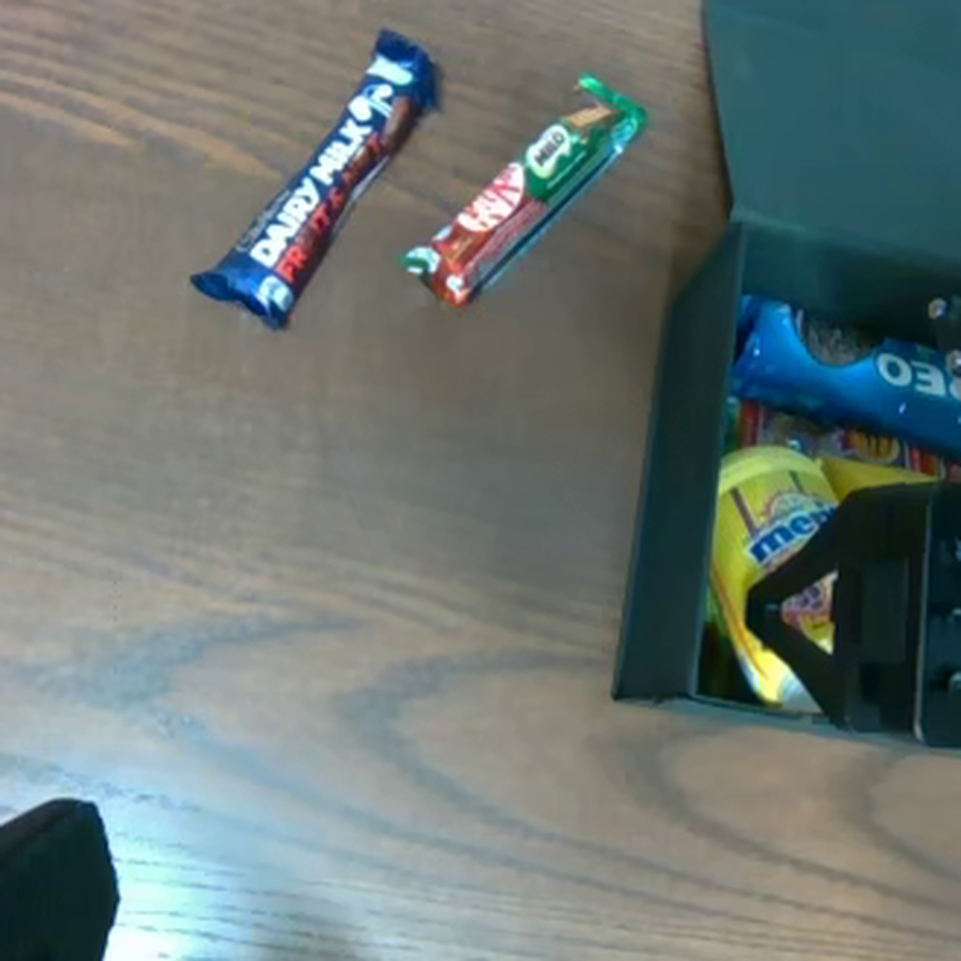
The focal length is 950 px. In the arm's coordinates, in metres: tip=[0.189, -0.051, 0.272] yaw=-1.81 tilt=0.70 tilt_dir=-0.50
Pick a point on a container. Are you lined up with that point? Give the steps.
Container: pixel (664, 518)
Spot straight below the gripper: (379, 761)
Error right in the image ≈ 0.106 m
Error up in the image ≈ 0.095 m
Image right, in the arm's axes = (cos(yaw), sin(yaw)) = (cos(-1.81), sin(-1.81)) = (-0.237, -0.972)
Image up, in the arm's axes = (-sin(yaw), cos(yaw)) = (0.972, -0.237)
Move = error right · image right + error up · image up = 0.106 · (-0.237, -0.972) + 0.095 · (0.972, -0.237) = (0.067, -0.126) m
New position = tip + move = (0.189, -0.051) + (0.067, -0.126) = (0.256, -0.177) m
Distance to move = √(0.067² + (-0.126)²) = 0.143 m
Lined up (within 0.02 m)? 0.143 ≥ 0.02, so no
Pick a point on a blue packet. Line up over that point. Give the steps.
Blue packet: pixel (854, 363)
Spot straight below the gripper: (379, 761)
Error right in the image ≈ 0.183 m
Error up in the image ≈ 0.160 m
Image right, in the arm's axes = (cos(yaw), sin(yaw)) = (cos(-1.81), sin(-1.81)) = (-0.237, -0.972)
Image up, in the arm's axes = (-sin(yaw), cos(yaw)) = (0.972, -0.237)
Move = error right · image right + error up · image up = 0.183 · (-0.237, -0.972) + 0.160 · (0.972, -0.237) = (0.112, -0.216) m
New position = tip + move = (0.189, -0.051) + (0.112, -0.216) = (0.301, -0.267) m
Distance to move = √(0.112² + (-0.216)²) = 0.243 m
Lined up before moving (within 0.02 m)? 0.243 ≥ 0.02, so no
